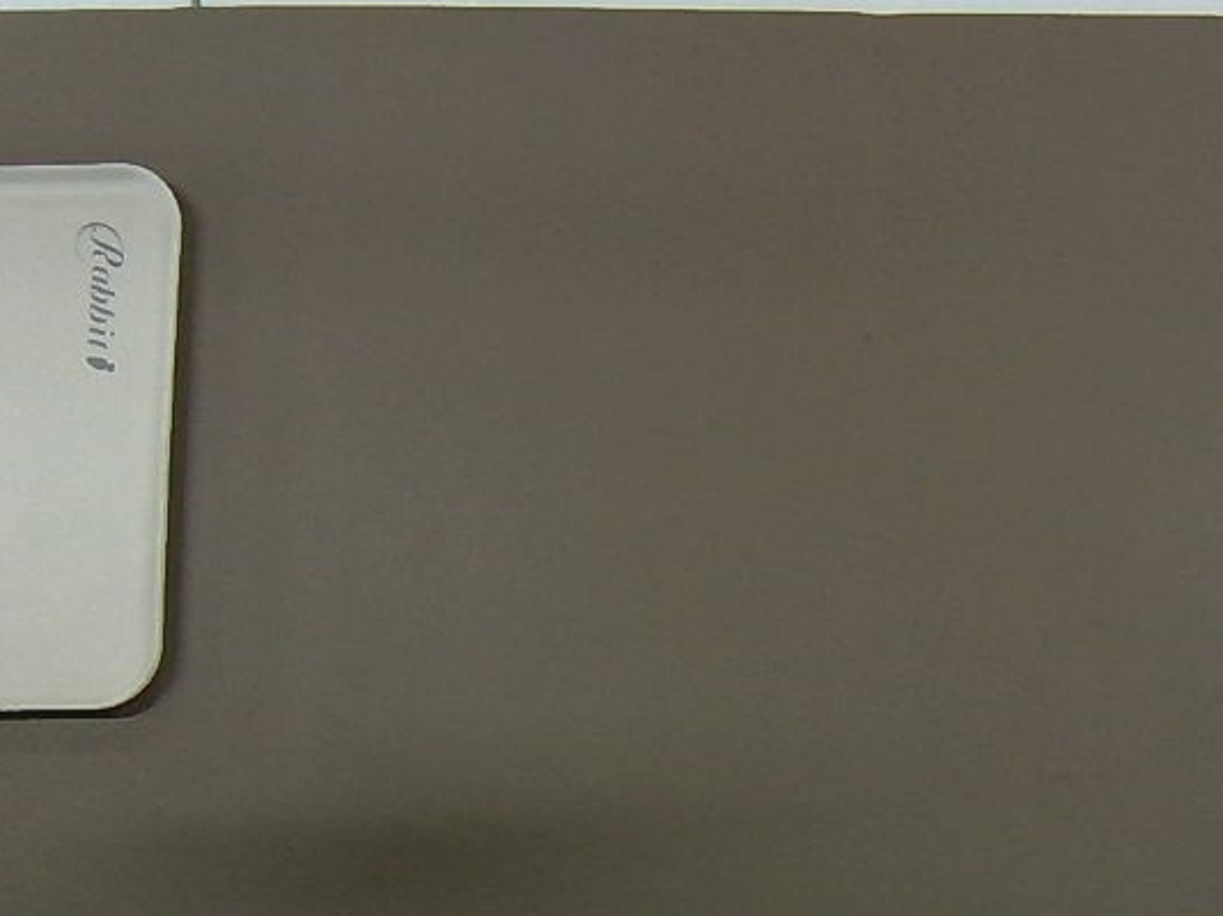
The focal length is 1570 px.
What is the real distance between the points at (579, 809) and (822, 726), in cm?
13.9
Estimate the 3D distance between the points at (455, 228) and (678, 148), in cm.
13.4
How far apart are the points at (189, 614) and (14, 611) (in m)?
0.095
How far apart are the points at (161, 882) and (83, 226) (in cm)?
37.0
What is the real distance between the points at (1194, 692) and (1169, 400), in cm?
16.4
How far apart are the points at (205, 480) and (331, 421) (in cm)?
7.5
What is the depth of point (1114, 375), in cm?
88.0
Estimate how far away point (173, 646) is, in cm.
84.7
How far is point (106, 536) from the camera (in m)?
0.858
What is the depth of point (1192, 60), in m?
0.896
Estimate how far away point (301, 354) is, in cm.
88.1
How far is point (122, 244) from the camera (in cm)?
88.1
